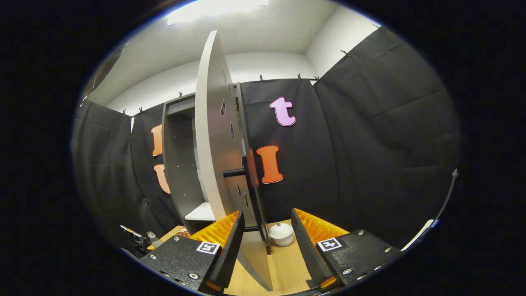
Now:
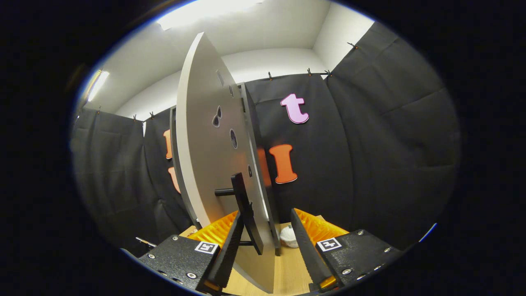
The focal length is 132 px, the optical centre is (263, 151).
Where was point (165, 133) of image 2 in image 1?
[153, 129]
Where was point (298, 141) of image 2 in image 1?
[285, 143]
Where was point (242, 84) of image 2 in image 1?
[238, 84]
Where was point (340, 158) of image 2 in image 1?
[324, 160]
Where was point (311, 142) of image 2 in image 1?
[297, 144]
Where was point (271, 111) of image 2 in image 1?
[260, 113]
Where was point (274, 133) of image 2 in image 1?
[261, 134]
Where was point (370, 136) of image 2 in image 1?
[355, 140]
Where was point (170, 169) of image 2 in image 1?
[156, 166]
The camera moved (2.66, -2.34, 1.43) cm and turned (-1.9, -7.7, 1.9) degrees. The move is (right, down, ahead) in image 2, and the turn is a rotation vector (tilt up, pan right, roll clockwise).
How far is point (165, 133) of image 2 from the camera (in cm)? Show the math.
In image 1: (153, 129)
Lens distortion: too large to triangulate
Estimated depth ≈ 73.3 cm
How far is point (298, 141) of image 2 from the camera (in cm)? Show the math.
In image 1: (285, 143)
Lens distortion: small
With the camera's turn undone = (285, 143) rotated by (1.9, 7.7, -1.9) degrees = (303, 137)
Disparity in x = 303 - 298 = 5 px, too small to triangulate
Estimated depth ≈ 72.1 cm
